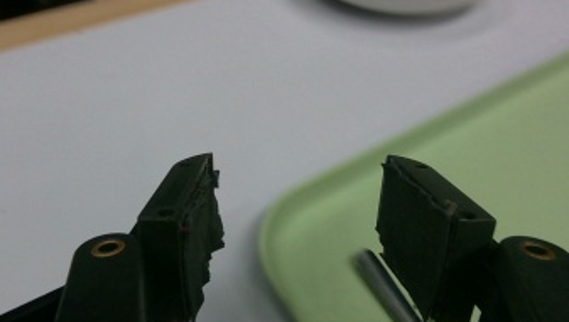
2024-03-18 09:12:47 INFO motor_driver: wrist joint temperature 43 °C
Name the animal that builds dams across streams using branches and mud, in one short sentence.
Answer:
The beaver builds dams from branches and mud.
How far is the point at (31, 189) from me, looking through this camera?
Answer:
7.4 inches.
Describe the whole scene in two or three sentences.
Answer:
Two dark gripper fingers with worn, ragged inner edges reach into view above a white surface. A light green tray with a rounded corner lies on the right, with a shiny metallic object partly hidden behind the right finger. Part of a round, pale object is visible at the top, and a light brown edge runs across the upper left.
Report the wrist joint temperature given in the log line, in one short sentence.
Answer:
The wrist joint temperature is 43 °C.
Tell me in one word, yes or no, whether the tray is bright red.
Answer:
No
